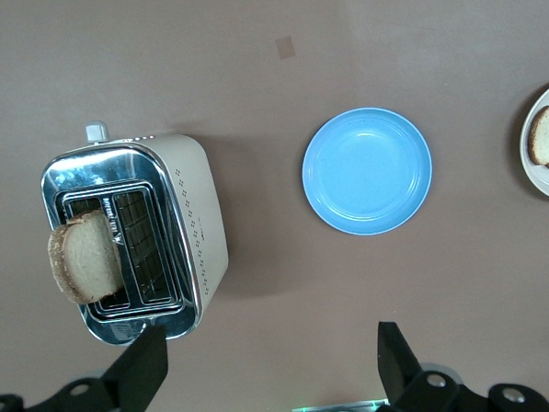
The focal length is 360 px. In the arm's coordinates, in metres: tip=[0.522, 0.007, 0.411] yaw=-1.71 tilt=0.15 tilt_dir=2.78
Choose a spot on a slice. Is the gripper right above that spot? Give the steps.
Slice: at (85, 259)
Where the gripper would land: (299, 171)
Error right in the image ≈ -0.233 m
Error up in the image ≈ -0.060 m
Image right, in the arm's axes = (cos(yaw), sin(yaw)) = (cos(-1.71), sin(-1.71)) = (-0.139, -0.990)
Image up, in the arm's axes = (-sin(yaw), cos(yaw)) = (0.990, -0.139)
Move = error right × image right + error up × image up = -0.233 × (-0.139, -0.990) + (-0.060) × (0.990, -0.139) = (-0.027, 0.239) m
Goal = tip + move = (0.522, 0.007) + (-0.027, 0.239) = (0.495, 0.246) m
Distance to move = √((-0.027)² + 0.239²) = 0.241 m
Lined up (within 0.02 m)? 0.241 ≥ 0.02, so no
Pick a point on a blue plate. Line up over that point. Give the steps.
Blue plate: at (366, 164)
Where the gripper would land: (299, 171)
Error right in the image ≈ 0.105 m
Error up in the image ≈ 0.012 m
Image right, in the arm's axes = (cos(yaw), sin(yaw)) = (cos(-1.71), sin(-1.71)) = (-0.139, -0.990)
Image up, in the arm's axes = (-sin(yaw), cos(yaw)) = (0.990, -0.139)
Move = error right × image right + error up × image up = 0.105 × (-0.139, -0.990) + 0.012 × (0.990, -0.139) = (-0.003, -0.106) m
Goal = tip + move = (0.522, 0.007) + (-0.003, -0.106) = (0.519, -0.099) m
Distance to move = √((-0.003)² + (-0.106)²) = 0.106 m
Lined up before the move (within 0.02 m)? 0.106 ≥ 0.02, so no
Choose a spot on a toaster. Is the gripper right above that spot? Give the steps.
Toaster: at (150, 182)
Where the gripper would land: (299, 171)
Error right in the image ≈ -0.161 m
Error up in the image ≈ 0.022 m, ignoring height (the point only appears below the landing spot because of the viewpoint)
Image right, in the arm's axes = (cos(yaw), sin(yaw)) = (cos(-1.71), sin(-1.71)) = (-0.139, -0.990)
Image up, in the arm's axes = (-sin(yaw), cos(yaw)) = (0.990, -0.139)
Move = error right × image right + error up × image up = -0.161 × (-0.139, -0.990) + 0.022 × (0.990, -0.139) = (0.044, 0.156) m
Goal = tip + move = (0.522, 0.007) + (0.044, 0.156) = (0.566, 0.163) m
Distance to move = √(0.044² + 0.156²) = 0.162 m
Lined up (within 0.02 m)? 0.162 ≥ 0.02, so no
